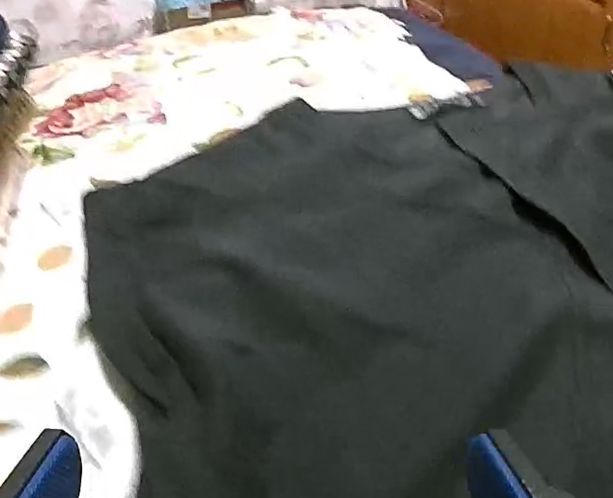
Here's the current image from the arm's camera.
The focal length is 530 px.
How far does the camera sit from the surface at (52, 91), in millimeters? Roughly 1037 mm.
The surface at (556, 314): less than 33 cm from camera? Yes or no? Yes
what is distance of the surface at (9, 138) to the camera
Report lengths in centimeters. Roughly 26.9 cm.
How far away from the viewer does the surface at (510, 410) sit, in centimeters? I'd say 16.2 cm.
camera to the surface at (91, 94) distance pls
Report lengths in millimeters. I'd estimate 1006 mm.
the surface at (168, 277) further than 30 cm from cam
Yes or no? No
